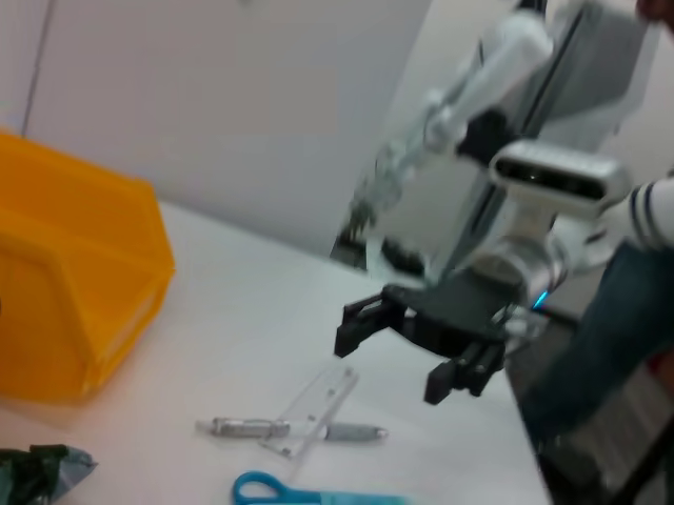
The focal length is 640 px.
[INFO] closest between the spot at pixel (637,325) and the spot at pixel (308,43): The spot at pixel (308,43).
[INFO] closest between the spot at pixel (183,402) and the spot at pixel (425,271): The spot at pixel (183,402).
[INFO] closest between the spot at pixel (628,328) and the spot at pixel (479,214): The spot at pixel (628,328).
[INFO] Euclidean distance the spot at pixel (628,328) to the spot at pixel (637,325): 1.7 cm.
